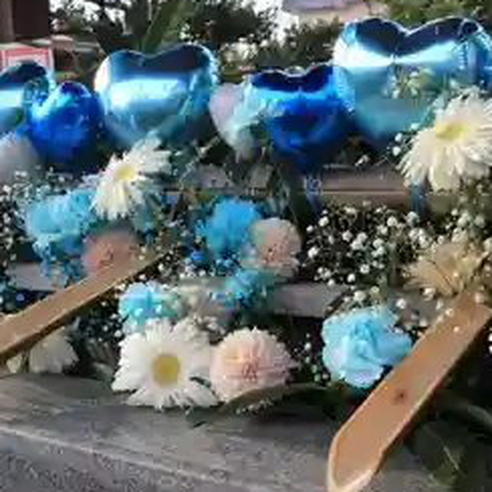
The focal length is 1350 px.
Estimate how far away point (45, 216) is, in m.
1.234
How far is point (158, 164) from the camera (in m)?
1.164
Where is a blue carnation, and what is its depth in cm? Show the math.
Position in the image: (363, 345)
Edge pixels: (321, 357), (404, 331)
Apparent size = √((404 - 321)² + (357 - 331)²) = 87 px
True size ≈ 6.5 cm
Depth = focal length × true size / apparent size = 1350 × 6.5 / 87 = 100.9 cm
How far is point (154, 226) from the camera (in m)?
1.203
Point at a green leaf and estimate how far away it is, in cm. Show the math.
Position in the image: (253, 402)
Edge pixels: (190, 420), (327, 388)
Apparent size = √((327 - 190)² + (420 - 388)²) = 141 px
True size ≈ 10.9 cm
Depth = focal length × true size / apparent size = 1350 × 10.9 / 141 = 104.4 cm
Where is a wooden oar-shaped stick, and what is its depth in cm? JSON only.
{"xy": [29, 327], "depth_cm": 115.0}
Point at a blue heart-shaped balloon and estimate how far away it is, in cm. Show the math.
Position in the image: (400, 59)
Edge pixels: (339, 91), (490, 41)
Apparent size = √((490 - 339)² + (91 - 41)²) = 159 px
True size ≈ 12.7 cm
Depth = focal length × true size / apparent size = 1350 × 12.7 / 159 = 107.8 cm
